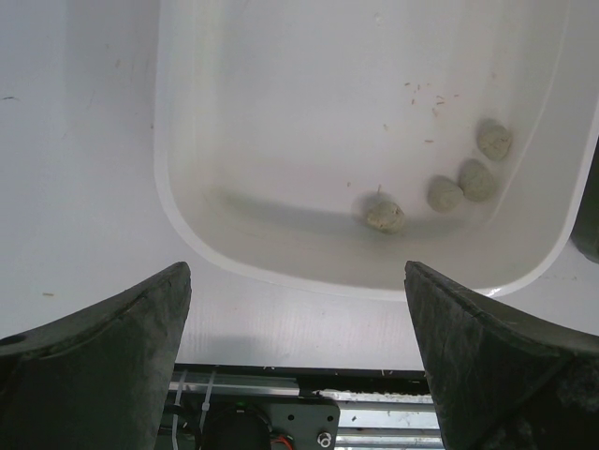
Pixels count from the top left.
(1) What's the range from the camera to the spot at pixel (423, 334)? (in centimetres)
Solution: Close to 12.7 centimetres.
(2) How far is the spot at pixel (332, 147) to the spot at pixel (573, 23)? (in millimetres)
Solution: roughly 226 millimetres
